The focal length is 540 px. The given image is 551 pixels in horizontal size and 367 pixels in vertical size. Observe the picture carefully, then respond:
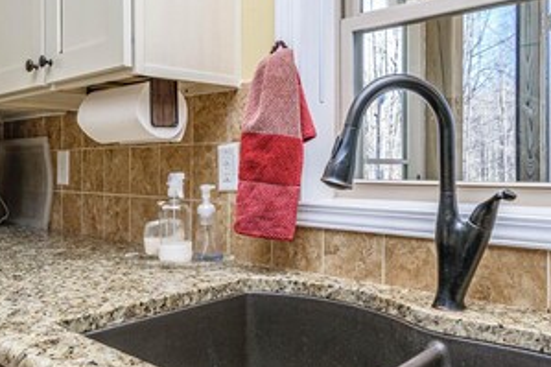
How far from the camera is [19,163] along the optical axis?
2.15 meters

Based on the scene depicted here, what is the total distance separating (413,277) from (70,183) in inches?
52.3

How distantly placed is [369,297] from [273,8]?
2.34 ft

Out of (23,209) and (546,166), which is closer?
(546,166)

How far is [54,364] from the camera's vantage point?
2.11 ft

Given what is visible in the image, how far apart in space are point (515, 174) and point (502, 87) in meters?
0.18

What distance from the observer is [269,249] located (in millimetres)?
1262

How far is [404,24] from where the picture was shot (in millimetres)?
1222

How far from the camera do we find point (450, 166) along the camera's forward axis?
0.90 metres

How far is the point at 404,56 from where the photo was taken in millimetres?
1267

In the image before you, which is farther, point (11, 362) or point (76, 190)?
point (76, 190)

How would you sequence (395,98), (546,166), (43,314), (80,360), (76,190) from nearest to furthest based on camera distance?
(80,360), (43,314), (546,166), (395,98), (76,190)

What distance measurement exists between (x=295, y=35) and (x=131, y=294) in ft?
2.22

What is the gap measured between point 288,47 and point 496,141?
1.64 ft

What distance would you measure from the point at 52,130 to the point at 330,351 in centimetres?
144

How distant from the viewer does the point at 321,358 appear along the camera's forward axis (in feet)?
3.31

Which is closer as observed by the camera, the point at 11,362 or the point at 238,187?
the point at 11,362

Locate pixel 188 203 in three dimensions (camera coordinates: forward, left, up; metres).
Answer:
(1.45, 0.23, -0.05)

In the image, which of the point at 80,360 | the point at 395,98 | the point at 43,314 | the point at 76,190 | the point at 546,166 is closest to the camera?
the point at 80,360

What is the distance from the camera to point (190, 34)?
4.05ft

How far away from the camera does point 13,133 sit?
2.21m

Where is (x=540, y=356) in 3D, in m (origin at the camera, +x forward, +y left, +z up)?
(0.73, -0.37, -0.24)

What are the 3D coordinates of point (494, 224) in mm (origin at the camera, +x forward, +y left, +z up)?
(888, -365, -68)
